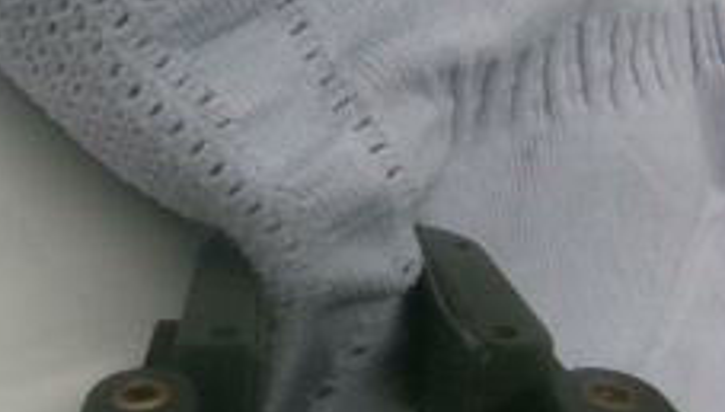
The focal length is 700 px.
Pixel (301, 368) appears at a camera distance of 88mm.
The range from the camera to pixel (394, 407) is 92mm.
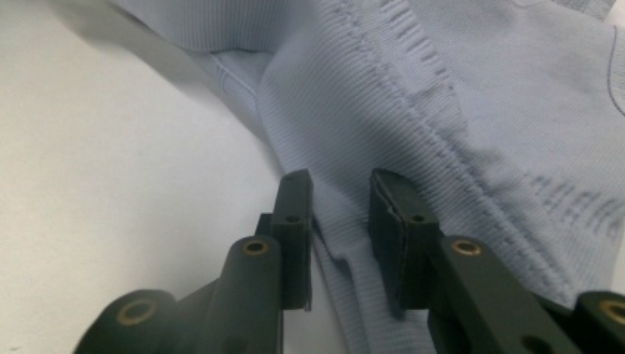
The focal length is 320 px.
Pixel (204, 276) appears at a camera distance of 106mm.
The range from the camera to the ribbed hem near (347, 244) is 95mm.
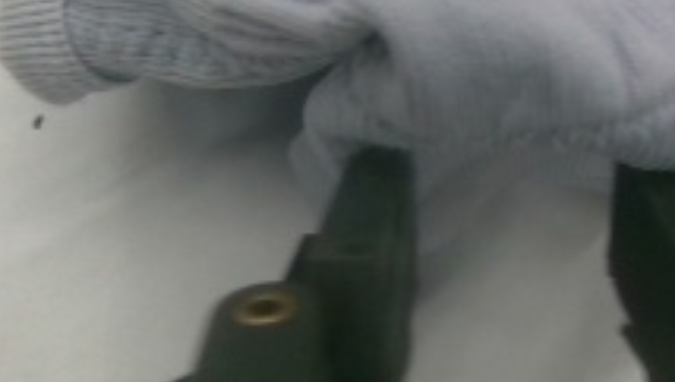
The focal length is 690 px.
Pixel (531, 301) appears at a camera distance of 133mm.
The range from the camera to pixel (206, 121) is 137mm.
